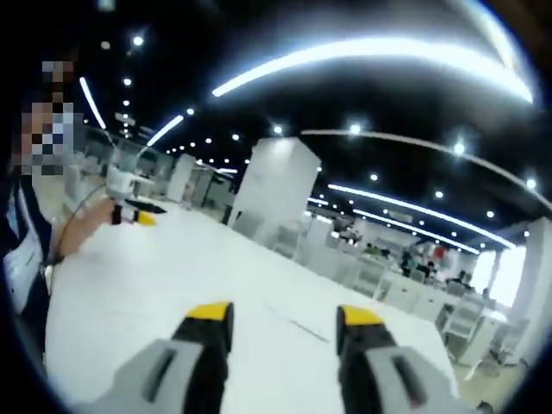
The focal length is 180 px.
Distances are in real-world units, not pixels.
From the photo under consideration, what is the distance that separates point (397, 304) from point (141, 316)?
2.348 metres

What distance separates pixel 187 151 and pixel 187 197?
1.610m

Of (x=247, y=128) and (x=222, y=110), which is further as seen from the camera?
(x=247, y=128)

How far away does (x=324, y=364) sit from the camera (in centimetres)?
27.5

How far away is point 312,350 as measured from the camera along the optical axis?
318 mm

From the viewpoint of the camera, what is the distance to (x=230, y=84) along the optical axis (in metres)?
1.696

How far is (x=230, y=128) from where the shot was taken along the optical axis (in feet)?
11.484

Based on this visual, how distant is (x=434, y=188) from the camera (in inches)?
136.23

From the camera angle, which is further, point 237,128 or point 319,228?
point 237,128

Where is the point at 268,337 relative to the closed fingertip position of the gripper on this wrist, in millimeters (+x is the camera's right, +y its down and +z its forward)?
(-39, 198, 202)

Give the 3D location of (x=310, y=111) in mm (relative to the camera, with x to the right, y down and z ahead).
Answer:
(443, -1667, 2441)

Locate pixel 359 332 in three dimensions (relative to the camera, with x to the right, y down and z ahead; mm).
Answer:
(38, 56, 71)

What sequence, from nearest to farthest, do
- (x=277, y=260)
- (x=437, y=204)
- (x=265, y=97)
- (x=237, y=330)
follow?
(x=237, y=330)
(x=277, y=260)
(x=265, y=97)
(x=437, y=204)

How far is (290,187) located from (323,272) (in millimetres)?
1867

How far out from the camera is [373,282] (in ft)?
6.062

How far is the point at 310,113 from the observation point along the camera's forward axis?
97.57 inches

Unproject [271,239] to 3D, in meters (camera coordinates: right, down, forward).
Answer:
(-0.162, 0.319, 2.884)

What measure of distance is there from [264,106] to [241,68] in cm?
86.5

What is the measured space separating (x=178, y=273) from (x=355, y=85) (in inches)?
96.78

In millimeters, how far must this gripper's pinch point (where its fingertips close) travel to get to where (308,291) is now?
592

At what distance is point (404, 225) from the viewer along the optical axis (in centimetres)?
466.6

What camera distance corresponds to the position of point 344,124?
2.477 m

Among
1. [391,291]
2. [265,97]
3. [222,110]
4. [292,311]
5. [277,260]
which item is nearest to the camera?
[292,311]

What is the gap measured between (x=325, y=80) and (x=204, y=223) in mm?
2118

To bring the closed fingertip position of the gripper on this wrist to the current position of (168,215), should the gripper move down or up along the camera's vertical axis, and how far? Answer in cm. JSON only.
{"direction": "up", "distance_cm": 8.4}

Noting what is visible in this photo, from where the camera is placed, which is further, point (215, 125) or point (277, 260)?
point (215, 125)

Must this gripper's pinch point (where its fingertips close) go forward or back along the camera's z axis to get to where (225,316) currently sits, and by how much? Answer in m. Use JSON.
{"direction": "back", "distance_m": 0.040}
